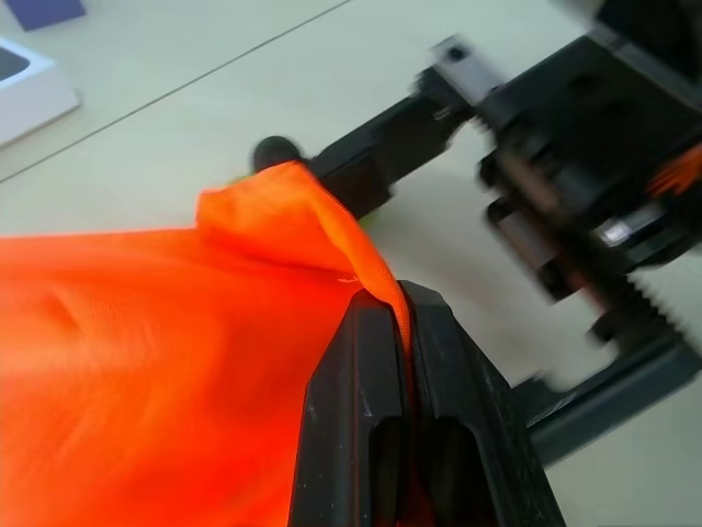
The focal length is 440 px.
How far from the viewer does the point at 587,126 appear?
9.3 centimetres

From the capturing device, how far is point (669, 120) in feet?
0.288

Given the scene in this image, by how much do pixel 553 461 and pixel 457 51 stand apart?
0.348ft

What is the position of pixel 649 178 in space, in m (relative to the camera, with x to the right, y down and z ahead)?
(0.060, -0.017, 0.086)

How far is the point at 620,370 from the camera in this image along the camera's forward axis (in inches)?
3.62

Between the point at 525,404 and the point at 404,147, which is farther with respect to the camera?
the point at 404,147

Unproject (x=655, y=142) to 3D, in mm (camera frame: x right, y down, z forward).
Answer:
(62, -25, 87)

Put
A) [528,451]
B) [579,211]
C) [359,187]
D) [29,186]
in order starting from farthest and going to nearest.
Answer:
1. [29,186]
2. [359,187]
3. [579,211]
4. [528,451]

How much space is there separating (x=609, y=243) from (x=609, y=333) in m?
0.025

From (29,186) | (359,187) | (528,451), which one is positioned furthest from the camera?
(29,186)

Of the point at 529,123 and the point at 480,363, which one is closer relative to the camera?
the point at 480,363

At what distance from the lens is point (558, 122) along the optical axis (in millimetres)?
96

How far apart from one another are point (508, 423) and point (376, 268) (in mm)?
38

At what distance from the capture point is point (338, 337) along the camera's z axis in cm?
7.4

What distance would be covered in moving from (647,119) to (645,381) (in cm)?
5.5

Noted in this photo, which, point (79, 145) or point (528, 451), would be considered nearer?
point (528, 451)

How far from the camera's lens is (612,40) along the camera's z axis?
0.332 ft

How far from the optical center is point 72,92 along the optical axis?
0.263 metres

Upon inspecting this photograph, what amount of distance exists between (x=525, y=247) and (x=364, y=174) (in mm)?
52

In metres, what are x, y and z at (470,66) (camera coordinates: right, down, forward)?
(0.033, -0.054, 0.117)

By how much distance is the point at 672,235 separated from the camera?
0.089 m

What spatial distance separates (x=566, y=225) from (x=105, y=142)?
246 millimetres

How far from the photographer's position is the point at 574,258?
11.4cm
